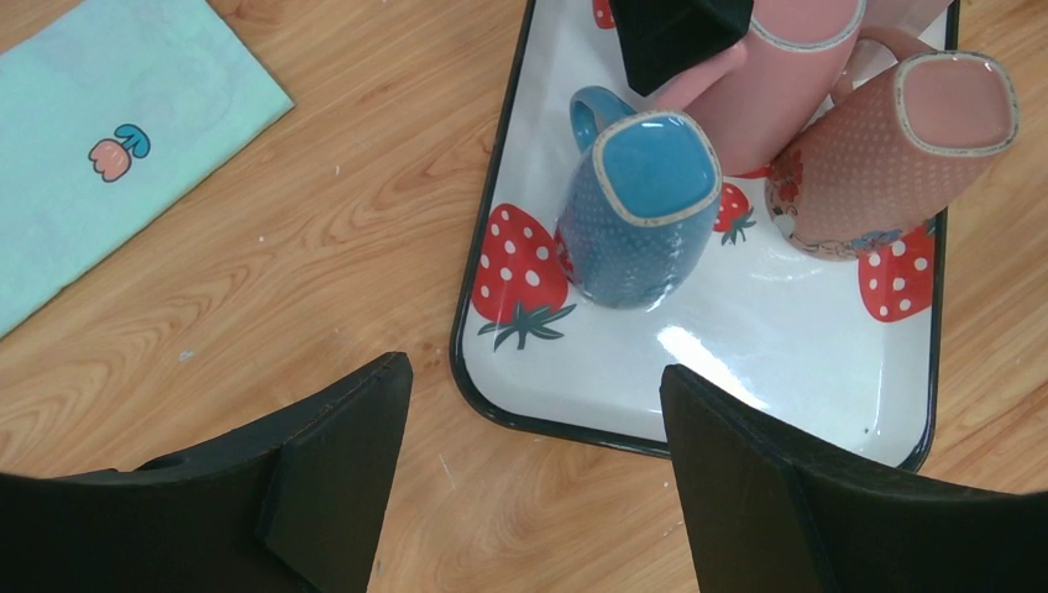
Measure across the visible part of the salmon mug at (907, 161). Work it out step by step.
Physical span ≈ 6.8 cm
Opposite edges: (832, 109), (957, 196)
Span in the image = √((957 − 832)² + (196 − 109)²) = 152 px
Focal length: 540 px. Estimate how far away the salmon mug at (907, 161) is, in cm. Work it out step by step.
Distance from the camera = focal length × physical span ÷ span in the image = 540 × 6.8 ÷ 152 = 24.2 cm
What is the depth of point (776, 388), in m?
0.303
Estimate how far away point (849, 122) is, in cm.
24.7
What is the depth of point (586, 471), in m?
0.301
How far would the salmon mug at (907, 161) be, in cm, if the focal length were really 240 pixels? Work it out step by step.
Distance from the camera = focal length × physical span ÷ span in the image = 240 × 6.8 ÷ 152 = 10.7 cm
